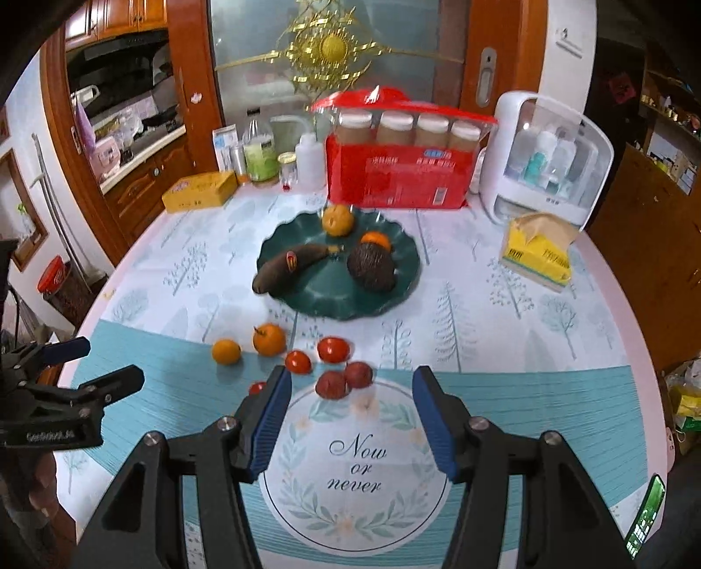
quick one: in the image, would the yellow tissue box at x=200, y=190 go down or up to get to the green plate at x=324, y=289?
down

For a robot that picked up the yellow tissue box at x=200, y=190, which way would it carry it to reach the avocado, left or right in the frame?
right

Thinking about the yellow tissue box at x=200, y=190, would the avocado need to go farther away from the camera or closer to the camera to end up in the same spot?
farther

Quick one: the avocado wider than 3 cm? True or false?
true

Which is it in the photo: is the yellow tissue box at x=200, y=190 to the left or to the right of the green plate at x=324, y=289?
left

